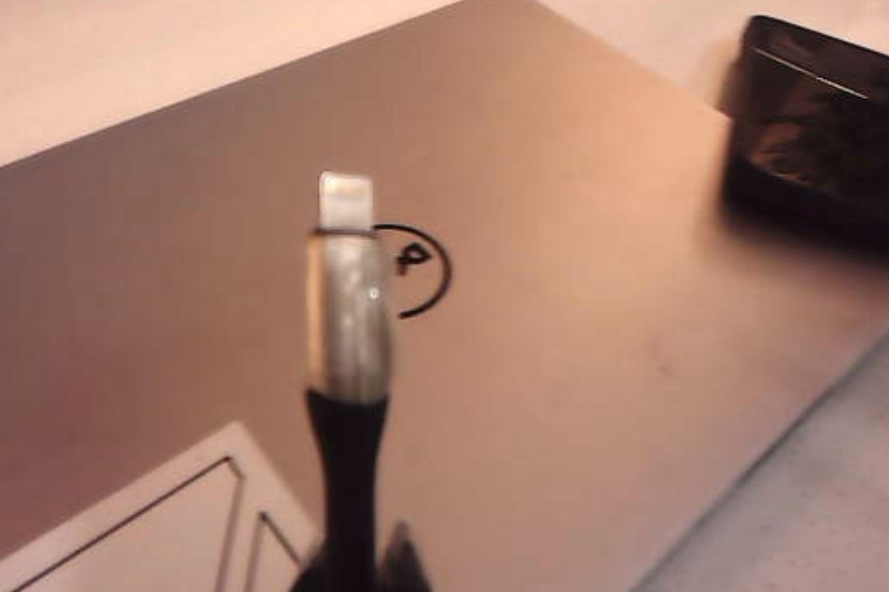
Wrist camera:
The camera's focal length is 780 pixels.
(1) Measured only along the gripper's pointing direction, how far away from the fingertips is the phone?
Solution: 20.7 centimetres forward.
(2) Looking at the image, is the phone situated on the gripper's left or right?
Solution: Right, that's it.
